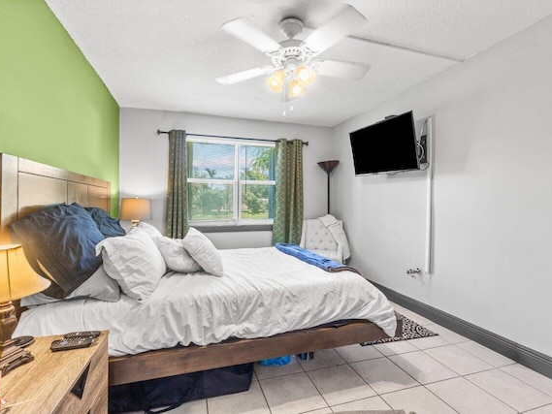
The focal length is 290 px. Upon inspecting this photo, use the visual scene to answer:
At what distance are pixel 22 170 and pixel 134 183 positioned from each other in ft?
7.97

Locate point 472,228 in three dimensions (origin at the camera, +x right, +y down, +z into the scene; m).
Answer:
(1.76, 0.19, 2.61)

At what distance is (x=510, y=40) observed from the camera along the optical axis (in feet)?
7.56

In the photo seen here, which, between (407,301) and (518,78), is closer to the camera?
(518,78)

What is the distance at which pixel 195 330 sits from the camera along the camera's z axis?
166cm

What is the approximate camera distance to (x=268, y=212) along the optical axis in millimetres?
4643

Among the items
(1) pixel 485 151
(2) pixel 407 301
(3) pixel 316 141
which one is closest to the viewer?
(1) pixel 485 151

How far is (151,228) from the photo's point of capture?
9.07 ft

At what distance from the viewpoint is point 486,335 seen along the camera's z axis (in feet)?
8.14

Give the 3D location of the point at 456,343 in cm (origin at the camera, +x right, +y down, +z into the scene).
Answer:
(158, 120, 255)

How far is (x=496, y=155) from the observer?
241 centimetres

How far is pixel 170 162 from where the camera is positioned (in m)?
3.94

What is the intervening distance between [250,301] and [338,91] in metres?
2.63

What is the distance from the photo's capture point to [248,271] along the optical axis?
231 centimetres

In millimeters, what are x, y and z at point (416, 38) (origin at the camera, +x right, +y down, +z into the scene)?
(1107, -1333, 2289)

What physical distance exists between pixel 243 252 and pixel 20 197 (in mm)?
1957

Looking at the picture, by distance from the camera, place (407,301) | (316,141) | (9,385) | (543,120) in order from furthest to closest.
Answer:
(316,141)
(407,301)
(543,120)
(9,385)

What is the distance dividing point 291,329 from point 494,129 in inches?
90.9

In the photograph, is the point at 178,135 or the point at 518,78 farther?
the point at 178,135

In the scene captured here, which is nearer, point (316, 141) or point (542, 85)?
point (542, 85)

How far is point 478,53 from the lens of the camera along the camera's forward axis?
100 inches

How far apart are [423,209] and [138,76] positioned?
329 cm

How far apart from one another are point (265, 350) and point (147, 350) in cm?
69
